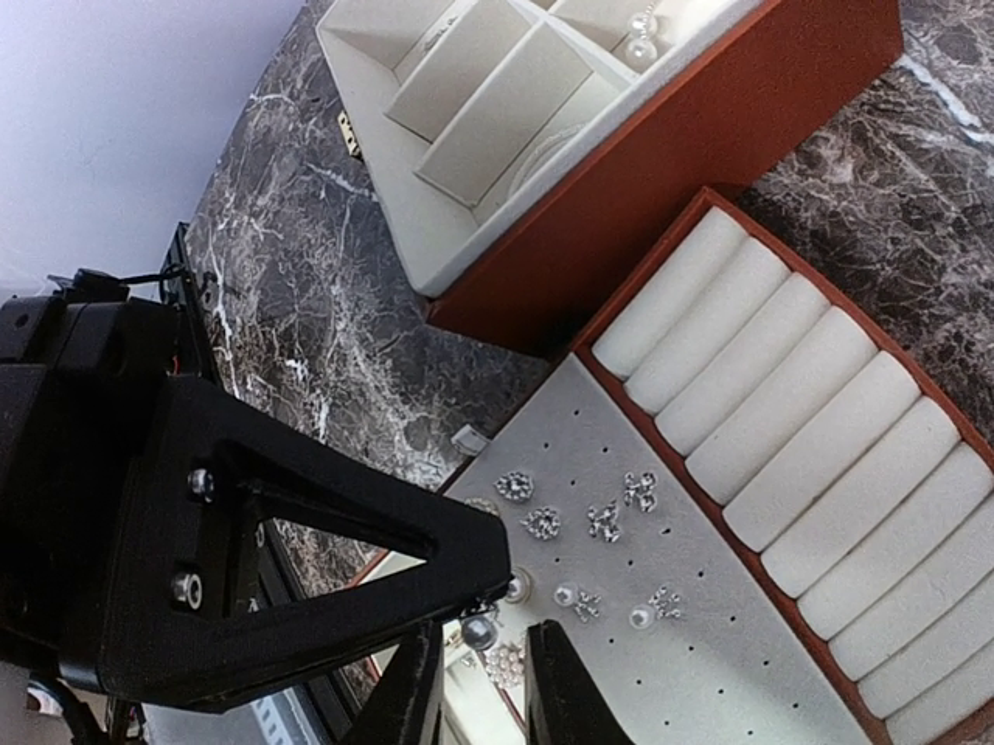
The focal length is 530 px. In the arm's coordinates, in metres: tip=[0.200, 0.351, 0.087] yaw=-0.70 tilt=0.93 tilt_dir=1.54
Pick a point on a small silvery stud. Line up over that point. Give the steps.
Small silvery stud: pixel (544, 523)
Where the gripper would land: (613, 597)
Gap right in the picture ≈ -0.022 m
Gap up in the picture ≈ 0.020 m
Picture right, in the arm's axes = (cos(yaw), sin(yaw)) = (cos(-0.70), sin(-0.70)) = (0.765, -0.644)
Picture up, in the arm's axes = (-sin(yaw), cos(yaw)) = (0.644, 0.765)
Move = gap right × picture right + gap up × picture up = -0.022 × (0.765, -0.644) + 0.020 × (0.644, 0.765) = (-0.004, 0.029) m
Goal = tip + move = (0.200, 0.351) + (-0.004, 0.029) = (0.196, 0.380) m
Length of the move = √((-0.004)² + 0.029²) = 0.029 m
Lined up to begin with (within 0.02 m)? 0.029 ≥ 0.02, so no
